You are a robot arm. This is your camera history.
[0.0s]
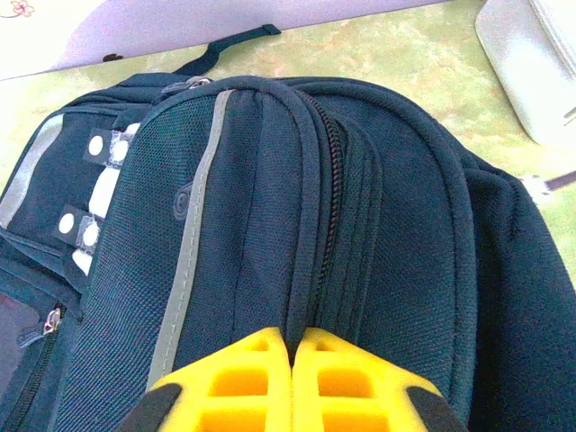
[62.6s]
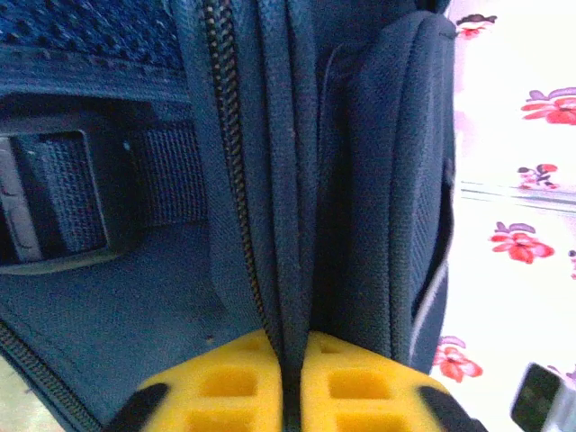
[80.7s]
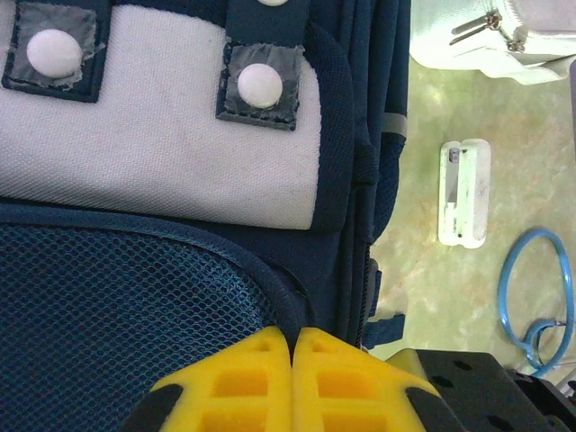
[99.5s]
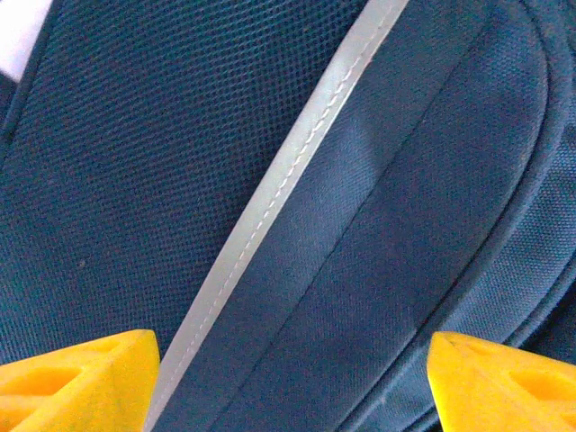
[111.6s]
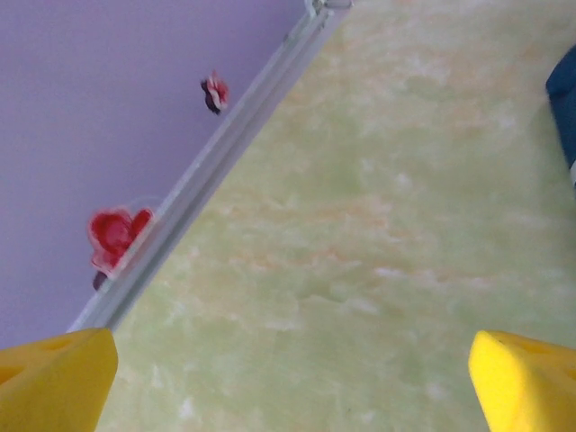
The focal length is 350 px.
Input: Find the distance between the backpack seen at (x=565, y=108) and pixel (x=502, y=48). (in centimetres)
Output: 9.4
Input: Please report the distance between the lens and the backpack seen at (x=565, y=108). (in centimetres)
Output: 23.1
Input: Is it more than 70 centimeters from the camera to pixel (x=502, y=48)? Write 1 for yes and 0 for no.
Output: 0
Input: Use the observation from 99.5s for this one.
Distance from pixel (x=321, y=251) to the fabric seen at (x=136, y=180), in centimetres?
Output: 6.3
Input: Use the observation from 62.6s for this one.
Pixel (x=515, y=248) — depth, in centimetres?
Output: 73.0
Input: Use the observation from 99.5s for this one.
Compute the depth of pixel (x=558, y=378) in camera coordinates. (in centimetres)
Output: 6.8
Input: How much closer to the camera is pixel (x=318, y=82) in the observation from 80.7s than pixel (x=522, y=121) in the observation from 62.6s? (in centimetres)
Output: 44.8
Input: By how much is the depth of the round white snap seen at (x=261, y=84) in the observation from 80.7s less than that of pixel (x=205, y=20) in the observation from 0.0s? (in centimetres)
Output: 33.5
